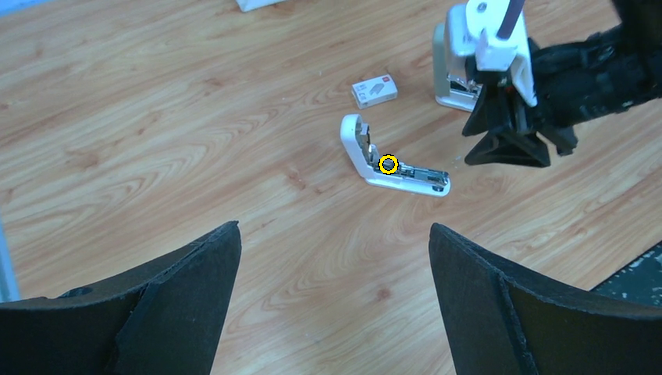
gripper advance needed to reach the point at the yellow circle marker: 187 mm.
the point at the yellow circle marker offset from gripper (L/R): Right by 60 mm.
